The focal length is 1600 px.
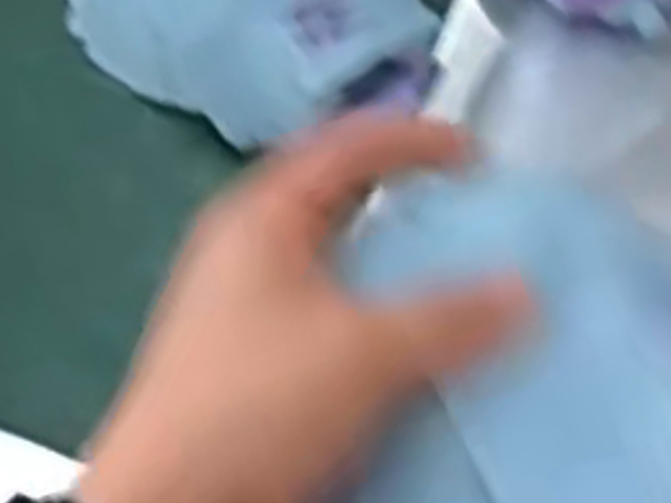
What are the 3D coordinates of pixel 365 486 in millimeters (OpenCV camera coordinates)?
(7, 59, 407)

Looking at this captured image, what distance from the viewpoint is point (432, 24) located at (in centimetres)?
76.1

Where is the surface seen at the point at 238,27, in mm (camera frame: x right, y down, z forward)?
(-45, -105, 745)

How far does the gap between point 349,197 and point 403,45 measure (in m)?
0.341

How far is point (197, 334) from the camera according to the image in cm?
37.6

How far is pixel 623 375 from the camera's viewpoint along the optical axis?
395 mm

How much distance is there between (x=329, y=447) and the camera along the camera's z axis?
375mm

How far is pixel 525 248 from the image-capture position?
1.358ft

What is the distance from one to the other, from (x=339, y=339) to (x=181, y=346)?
37 millimetres

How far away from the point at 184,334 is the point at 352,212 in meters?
0.062

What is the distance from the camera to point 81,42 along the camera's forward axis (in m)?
0.809

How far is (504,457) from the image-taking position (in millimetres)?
389

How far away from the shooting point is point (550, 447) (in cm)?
38.9

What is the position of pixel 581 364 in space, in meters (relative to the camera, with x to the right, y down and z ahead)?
(0.060, 0.028, 0.398)

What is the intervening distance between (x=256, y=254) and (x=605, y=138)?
38.2cm

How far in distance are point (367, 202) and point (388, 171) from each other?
13 millimetres

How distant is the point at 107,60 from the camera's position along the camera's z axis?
0.798m
